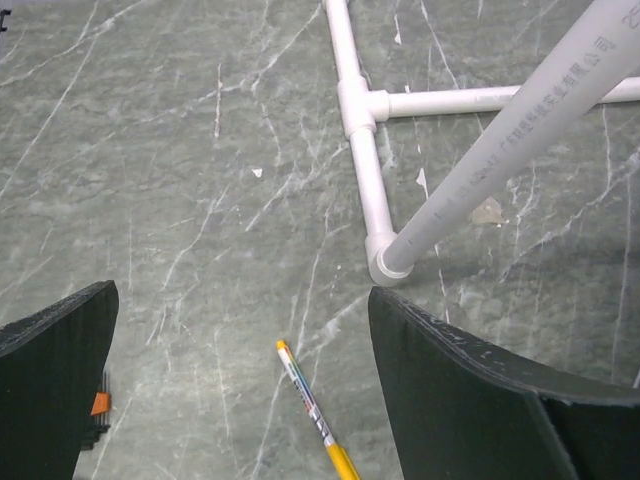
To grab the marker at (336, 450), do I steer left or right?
right
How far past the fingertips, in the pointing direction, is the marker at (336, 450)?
approximately 1.6 centimeters
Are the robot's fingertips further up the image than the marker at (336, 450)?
yes
